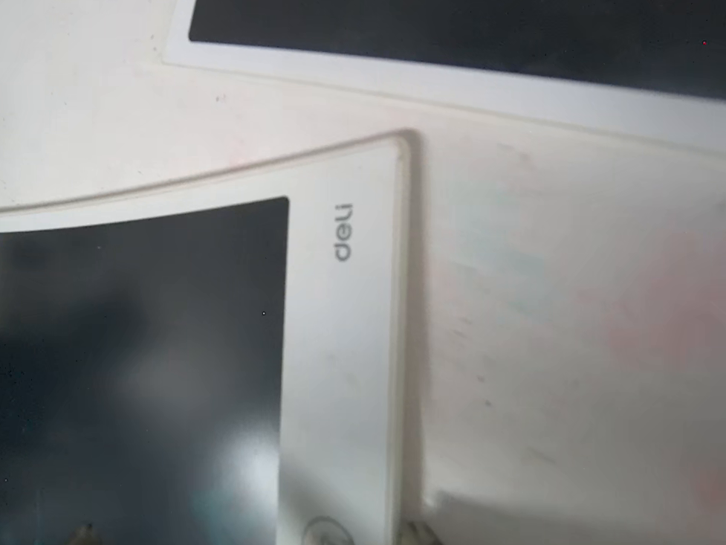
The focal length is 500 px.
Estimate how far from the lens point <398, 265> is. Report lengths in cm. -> 9.5 centimeters
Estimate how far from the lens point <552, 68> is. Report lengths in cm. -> 8.6 centimeters
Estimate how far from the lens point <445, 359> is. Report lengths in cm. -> 9.2 centimeters
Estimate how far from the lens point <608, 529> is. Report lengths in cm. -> 8.1 centimeters
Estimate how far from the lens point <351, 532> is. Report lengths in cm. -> 9.6 centimeters
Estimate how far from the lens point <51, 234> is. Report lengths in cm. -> 15.2 centimeters
